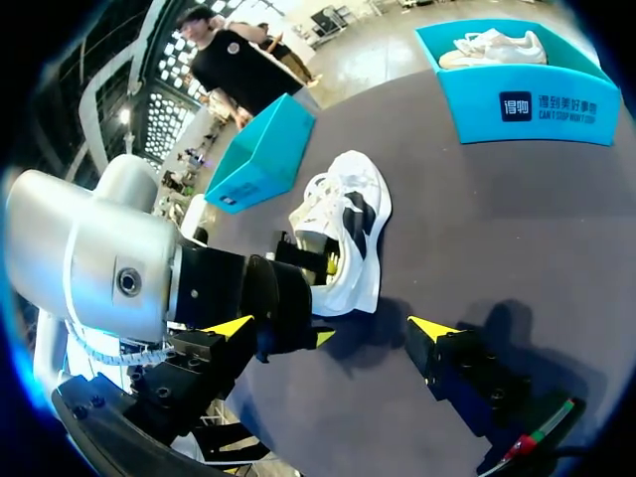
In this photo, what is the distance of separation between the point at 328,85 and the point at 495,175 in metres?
3.53

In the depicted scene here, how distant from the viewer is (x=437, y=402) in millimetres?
178

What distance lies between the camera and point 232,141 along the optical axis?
731 mm

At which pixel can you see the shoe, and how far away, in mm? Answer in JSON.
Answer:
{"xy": [349, 223], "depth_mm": 266}

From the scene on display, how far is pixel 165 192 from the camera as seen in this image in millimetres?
4693

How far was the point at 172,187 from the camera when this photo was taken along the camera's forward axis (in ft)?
15.71

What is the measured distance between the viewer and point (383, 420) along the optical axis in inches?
8.11

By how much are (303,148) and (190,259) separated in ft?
1.74

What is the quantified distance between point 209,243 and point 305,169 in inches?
24.43

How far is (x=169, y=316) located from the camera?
0.11m

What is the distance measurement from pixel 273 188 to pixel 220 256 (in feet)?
1.41

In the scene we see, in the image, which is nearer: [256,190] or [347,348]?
[347,348]

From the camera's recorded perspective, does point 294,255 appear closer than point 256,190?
Yes

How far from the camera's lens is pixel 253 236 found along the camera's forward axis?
57.0 centimetres

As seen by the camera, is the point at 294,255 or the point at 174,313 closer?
the point at 174,313

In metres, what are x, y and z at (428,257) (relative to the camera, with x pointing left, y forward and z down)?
(-0.131, 0.260, 0.018)

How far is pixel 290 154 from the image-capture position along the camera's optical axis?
0.52 meters

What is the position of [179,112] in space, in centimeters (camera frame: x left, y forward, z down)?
(499.0, 442.0, -430.5)
